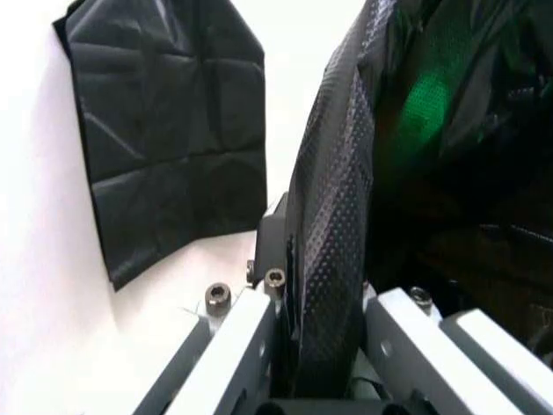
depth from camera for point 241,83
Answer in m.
0.486 metres
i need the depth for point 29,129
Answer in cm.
32.8 centimetres
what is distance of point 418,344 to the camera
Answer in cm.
7.0 centimetres
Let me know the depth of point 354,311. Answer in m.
0.083 metres
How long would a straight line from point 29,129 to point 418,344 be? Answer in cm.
42.5 centimetres
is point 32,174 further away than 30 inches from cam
No
